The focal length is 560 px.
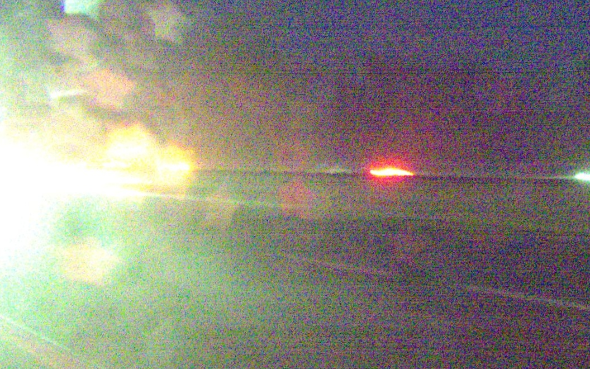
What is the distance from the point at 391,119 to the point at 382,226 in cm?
6942

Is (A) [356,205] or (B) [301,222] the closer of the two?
(B) [301,222]

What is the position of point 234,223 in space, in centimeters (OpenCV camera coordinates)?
(-123, 79, 1183)

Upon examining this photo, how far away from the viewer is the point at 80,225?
1226cm

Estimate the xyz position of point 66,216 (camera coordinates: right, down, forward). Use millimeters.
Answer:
(-5531, 727, 14050)

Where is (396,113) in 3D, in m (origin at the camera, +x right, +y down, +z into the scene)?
(13.14, -8.93, 70.88)

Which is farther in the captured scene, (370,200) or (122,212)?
(122,212)

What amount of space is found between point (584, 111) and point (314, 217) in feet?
114

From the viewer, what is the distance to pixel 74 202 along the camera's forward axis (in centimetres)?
1848

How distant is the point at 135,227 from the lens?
462 inches

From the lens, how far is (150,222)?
12.4 meters

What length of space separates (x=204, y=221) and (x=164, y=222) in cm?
84

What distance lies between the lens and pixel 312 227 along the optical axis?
11.1 metres

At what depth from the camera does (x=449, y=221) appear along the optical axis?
11059 mm

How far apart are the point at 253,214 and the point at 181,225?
2.16 meters

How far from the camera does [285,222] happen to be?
1191 cm

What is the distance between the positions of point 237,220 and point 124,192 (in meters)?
9.54

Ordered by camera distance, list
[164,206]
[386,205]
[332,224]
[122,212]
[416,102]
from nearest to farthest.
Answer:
[332,224]
[386,205]
[122,212]
[164,206]
[416,102]

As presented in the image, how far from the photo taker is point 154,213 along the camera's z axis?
14303mm

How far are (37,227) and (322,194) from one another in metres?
6.33

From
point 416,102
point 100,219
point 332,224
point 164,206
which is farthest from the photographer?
point 416,102

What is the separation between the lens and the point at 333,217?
12.6 m

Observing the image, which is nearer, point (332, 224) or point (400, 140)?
point (332, 224)
